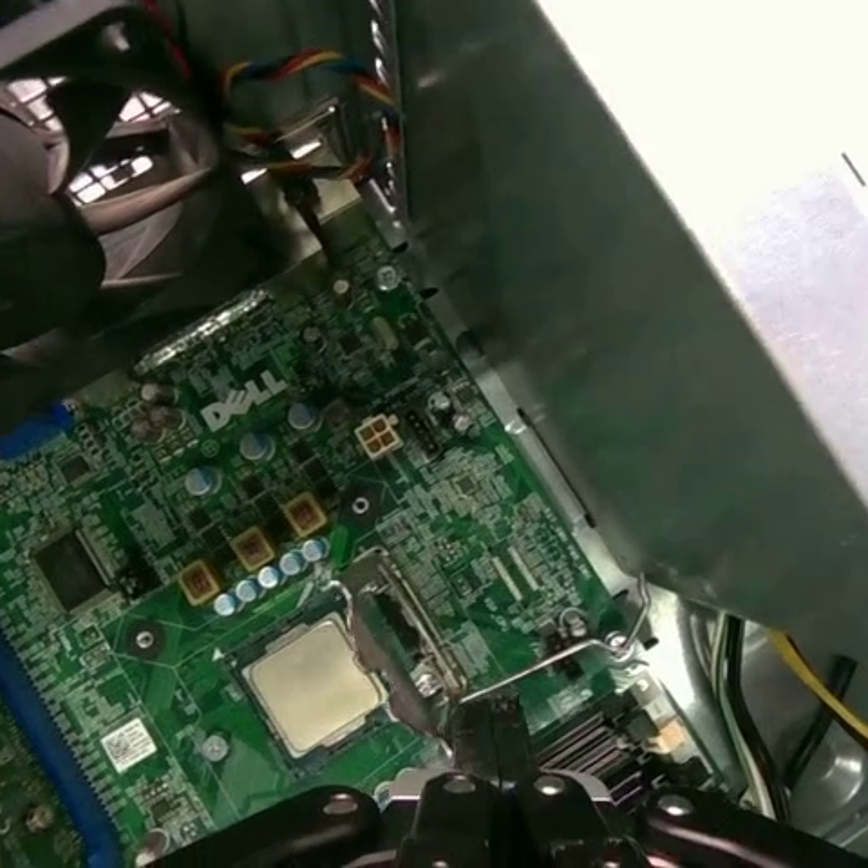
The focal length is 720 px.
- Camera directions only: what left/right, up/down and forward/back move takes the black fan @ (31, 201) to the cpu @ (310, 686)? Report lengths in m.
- Right 0.027 metres / down 0.110 metres / forward 0.092 metres.
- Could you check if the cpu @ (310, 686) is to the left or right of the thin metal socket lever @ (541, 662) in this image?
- Left.
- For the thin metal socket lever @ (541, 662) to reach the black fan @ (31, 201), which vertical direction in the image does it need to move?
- Up.
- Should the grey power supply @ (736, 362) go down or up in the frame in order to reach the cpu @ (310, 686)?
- Down.
